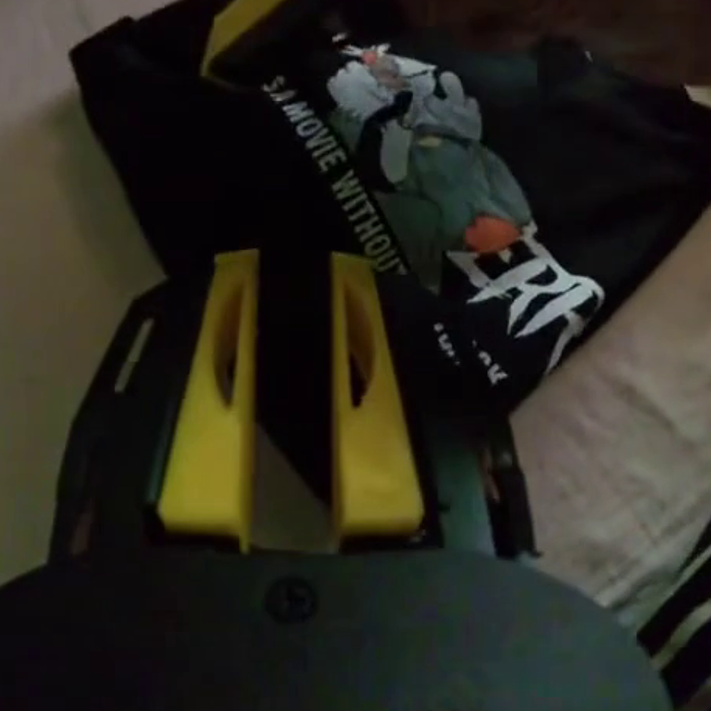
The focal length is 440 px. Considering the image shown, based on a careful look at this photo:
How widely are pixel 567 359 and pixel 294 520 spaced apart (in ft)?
0.581

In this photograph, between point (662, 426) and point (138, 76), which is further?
point (662, 426)

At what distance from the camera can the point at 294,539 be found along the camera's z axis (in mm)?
209

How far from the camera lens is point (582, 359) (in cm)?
25.2

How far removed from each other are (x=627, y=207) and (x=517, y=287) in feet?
0.367

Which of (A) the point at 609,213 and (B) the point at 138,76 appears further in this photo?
(A) the point at 609,213

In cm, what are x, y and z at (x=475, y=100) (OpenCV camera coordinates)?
(7.2, -13.8, 21.3)

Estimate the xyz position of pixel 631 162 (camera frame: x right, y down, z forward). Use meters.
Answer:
(0.191, -0.118, 0.245)

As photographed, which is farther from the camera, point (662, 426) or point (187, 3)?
point (662, 426)

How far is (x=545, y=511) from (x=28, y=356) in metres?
0.304

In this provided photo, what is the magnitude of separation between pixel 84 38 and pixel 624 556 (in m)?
0.506

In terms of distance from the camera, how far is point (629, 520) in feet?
0.830

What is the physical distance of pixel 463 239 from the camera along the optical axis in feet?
0.703

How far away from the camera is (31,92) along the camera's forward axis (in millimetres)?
198

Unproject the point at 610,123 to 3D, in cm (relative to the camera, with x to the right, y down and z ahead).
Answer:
(18.1, -14.6, 24.4)

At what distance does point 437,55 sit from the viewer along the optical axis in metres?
0.204

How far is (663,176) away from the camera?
0.251 meters

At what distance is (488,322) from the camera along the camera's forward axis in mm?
208

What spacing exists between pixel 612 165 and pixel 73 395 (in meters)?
0.351

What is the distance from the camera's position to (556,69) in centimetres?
23.9

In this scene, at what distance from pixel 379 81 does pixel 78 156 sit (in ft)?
0.595
